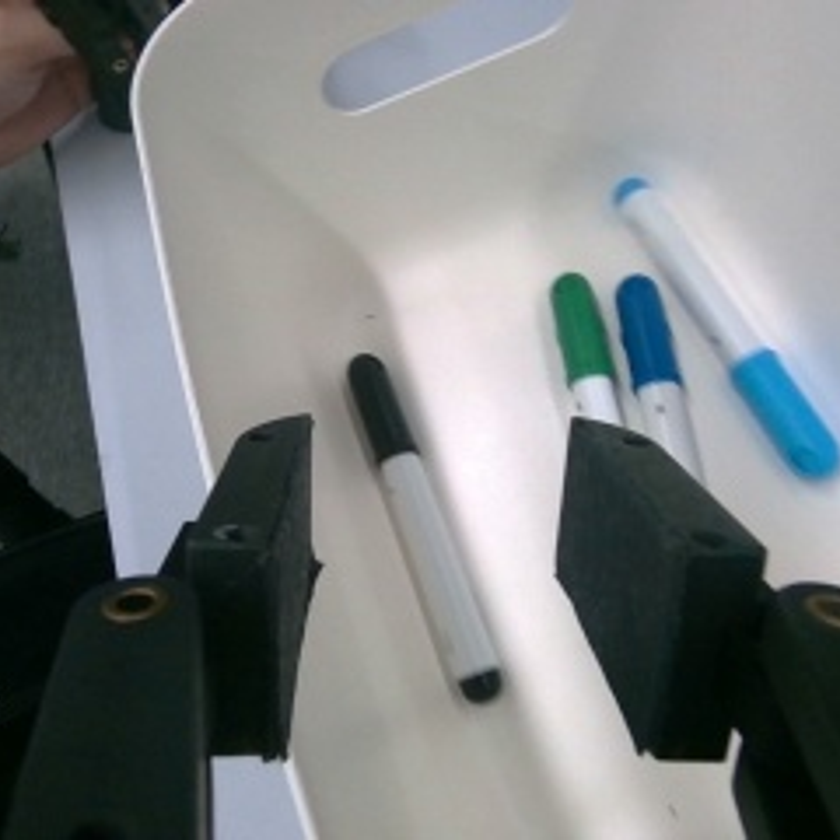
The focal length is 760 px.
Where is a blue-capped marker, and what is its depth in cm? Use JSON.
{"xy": [792, 428], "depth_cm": 25.1}
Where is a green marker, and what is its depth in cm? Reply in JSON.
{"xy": [572, 295], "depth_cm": 28.6}
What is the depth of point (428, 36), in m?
0.370
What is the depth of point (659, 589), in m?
0.076
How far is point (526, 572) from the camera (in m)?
0.266
